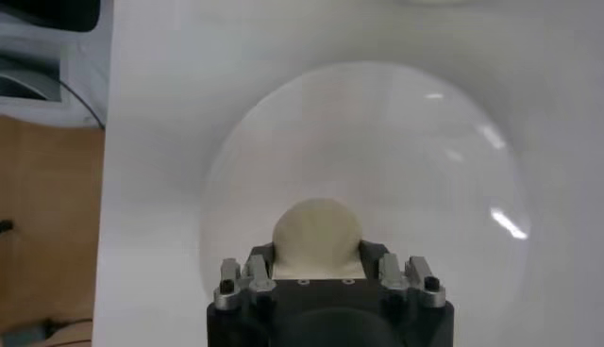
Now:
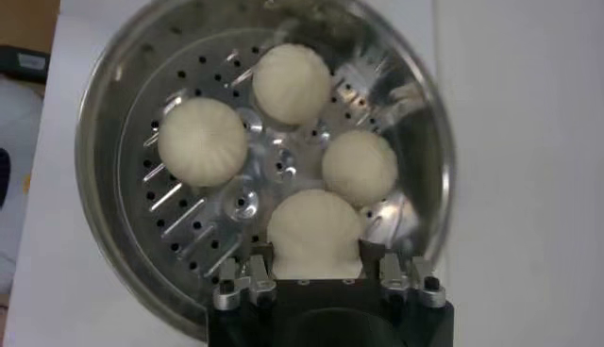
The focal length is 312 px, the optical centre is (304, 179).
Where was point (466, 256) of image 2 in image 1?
out of view
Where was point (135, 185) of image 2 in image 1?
out of view
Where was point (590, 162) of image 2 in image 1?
out of view
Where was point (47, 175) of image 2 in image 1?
out of view
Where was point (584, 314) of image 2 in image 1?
out of view
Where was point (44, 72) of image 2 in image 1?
out of view
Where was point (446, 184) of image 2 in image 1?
out of view
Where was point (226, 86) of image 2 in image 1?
out of view
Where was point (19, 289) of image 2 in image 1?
out of view
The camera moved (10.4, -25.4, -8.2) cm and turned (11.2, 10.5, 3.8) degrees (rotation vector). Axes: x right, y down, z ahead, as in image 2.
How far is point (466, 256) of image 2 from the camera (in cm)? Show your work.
Match in image 1: out of view, so can't triangulate
Depth by eye ≈ 52.9 cm
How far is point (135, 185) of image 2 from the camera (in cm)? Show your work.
Match in image 1: out of view, so can't triangulate
Depth by eye ≈ 26.1 cm
